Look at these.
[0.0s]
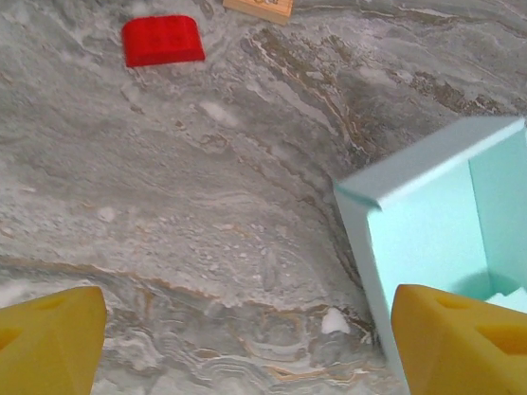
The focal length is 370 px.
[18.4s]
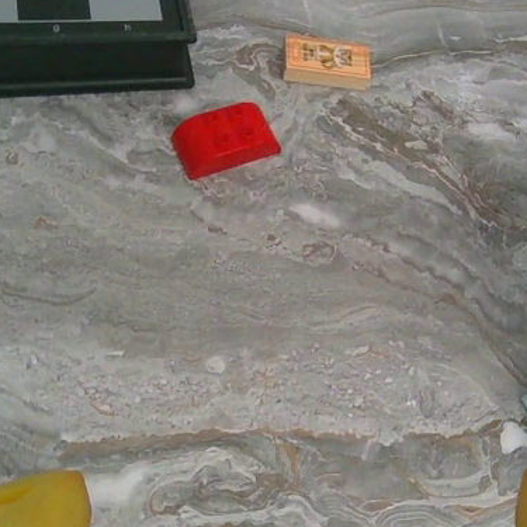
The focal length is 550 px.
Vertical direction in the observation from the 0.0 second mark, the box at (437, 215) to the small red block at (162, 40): up.
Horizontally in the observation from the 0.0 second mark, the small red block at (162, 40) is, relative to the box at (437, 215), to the left.
